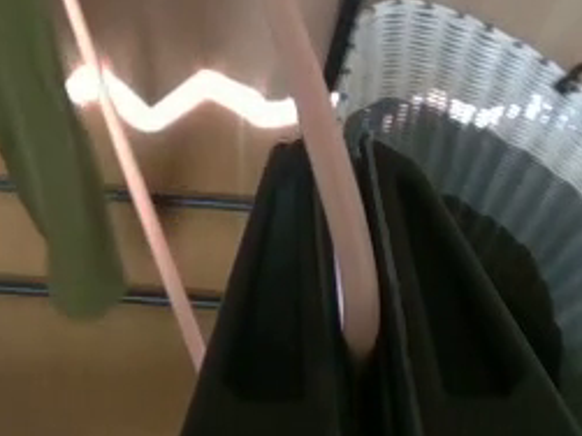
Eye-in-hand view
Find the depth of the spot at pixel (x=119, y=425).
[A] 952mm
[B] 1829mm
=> [A] 952mm
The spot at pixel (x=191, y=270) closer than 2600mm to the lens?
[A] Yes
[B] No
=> [A] Yes
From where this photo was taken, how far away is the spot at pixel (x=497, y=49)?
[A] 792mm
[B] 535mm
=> [A] 792mm
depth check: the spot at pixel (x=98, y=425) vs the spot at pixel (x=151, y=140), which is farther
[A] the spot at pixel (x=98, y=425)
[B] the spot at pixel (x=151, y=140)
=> [B] the spot at pixel (x=151, y=140)
